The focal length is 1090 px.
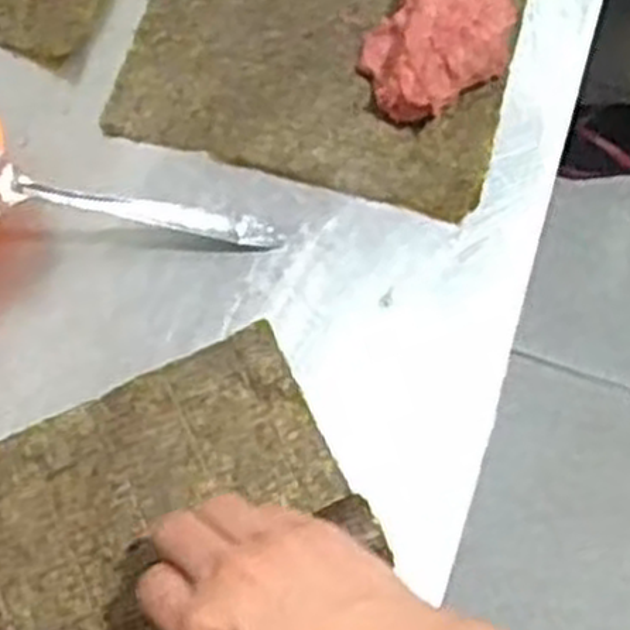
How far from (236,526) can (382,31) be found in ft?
0.87

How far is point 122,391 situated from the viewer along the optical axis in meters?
0.49

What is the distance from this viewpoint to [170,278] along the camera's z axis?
19.84 inches

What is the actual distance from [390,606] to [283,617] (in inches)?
1.44

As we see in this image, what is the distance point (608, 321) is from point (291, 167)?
2.956ft

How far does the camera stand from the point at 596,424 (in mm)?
1288

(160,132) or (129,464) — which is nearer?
(129,464)

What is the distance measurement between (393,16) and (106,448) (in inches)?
9.86

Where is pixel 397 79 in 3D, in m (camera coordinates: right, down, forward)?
(0.040, -0.113, 0.520)

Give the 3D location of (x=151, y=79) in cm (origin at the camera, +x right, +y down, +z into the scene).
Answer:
(-8.1, -11.7, 53.8)

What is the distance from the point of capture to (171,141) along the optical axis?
0.53 meters

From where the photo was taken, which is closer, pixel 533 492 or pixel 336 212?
pixel 336 212

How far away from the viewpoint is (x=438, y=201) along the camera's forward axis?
0.53 meters

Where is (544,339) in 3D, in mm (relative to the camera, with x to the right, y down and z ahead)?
(275, 29, 1319)

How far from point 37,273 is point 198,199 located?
3.23 inches

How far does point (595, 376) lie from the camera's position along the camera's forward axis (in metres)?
1.32

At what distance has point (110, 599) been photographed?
0.46 m

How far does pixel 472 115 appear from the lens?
0.54 m

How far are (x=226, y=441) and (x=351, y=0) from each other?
238mm

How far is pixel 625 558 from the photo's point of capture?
1234mm

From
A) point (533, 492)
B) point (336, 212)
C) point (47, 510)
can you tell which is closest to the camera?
point (47, 510)

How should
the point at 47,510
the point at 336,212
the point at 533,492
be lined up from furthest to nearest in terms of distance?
the point at 533,492
the point at 336,212
the point at 47,510
